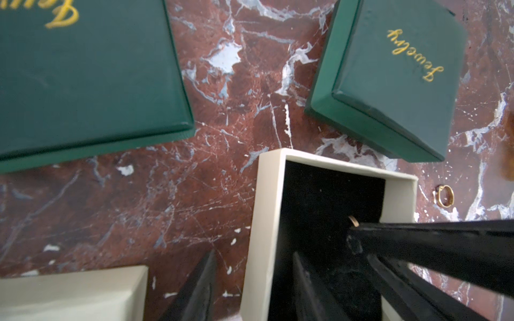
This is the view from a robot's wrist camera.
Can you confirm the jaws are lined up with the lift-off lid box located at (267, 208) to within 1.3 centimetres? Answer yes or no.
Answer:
no
